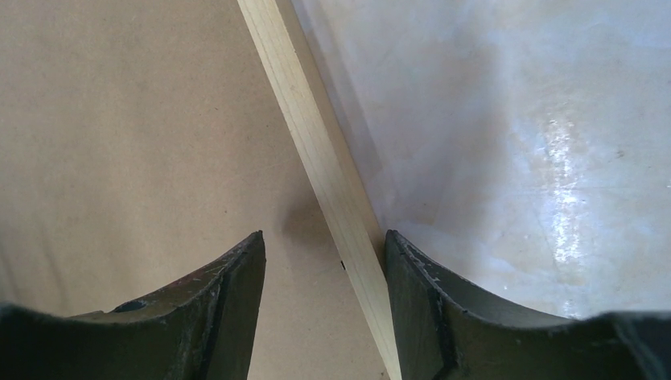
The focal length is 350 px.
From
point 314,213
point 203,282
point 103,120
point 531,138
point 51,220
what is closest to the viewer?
point 203,282

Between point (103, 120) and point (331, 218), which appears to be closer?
point (331, 218)

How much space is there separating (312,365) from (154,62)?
0.174m

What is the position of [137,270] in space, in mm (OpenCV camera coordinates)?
(-122, 50, 213)

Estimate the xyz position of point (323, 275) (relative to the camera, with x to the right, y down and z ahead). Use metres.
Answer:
(-0.006, 0.041, 0.164)

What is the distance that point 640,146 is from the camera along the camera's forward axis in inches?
4.46

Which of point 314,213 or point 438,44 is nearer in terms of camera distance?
point 438,44

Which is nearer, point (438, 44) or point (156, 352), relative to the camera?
point (156, 352)

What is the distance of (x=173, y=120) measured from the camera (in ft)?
0.573

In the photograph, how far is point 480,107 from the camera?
128 millimetres

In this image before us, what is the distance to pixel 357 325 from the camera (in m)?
0.164

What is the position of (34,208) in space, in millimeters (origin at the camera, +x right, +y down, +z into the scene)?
(-210, 13, 238)

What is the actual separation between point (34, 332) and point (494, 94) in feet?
0.444

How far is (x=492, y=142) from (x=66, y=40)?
0.226m

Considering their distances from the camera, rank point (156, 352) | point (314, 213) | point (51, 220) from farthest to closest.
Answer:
point (51, 220), point (314, 213), point (156, 352)

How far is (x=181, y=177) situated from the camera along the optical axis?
0.181 meters

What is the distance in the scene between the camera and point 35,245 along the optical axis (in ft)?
0.814

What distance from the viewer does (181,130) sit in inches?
6.85

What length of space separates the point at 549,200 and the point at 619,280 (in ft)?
0.123

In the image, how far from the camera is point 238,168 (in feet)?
0.547

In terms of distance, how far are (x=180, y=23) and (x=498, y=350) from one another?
17.8cm

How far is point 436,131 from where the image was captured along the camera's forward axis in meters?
0.135

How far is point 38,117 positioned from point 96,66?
0.067 metres
